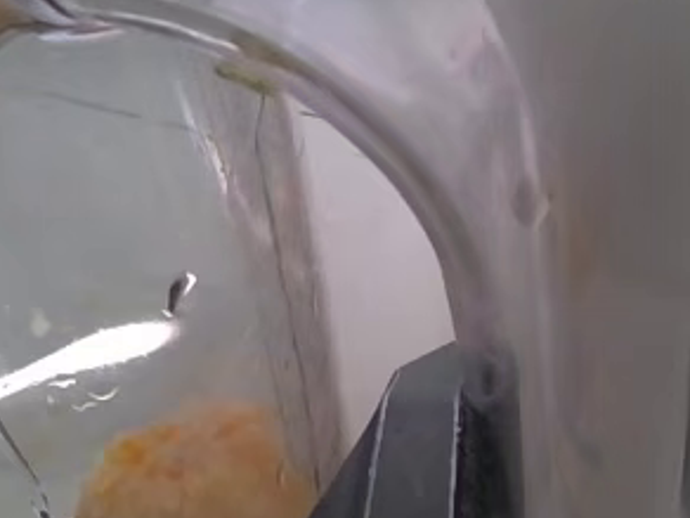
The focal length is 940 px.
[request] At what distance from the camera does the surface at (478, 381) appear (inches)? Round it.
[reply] 3 inches
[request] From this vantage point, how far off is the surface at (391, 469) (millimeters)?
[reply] 68 millimeters
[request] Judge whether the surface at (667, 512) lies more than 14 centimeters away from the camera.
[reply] No
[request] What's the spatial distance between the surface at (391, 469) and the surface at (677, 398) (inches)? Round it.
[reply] 1 inch
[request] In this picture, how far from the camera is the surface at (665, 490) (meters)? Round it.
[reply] 0.08 meters
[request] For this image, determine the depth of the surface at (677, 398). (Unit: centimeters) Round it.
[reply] 8 centimeters
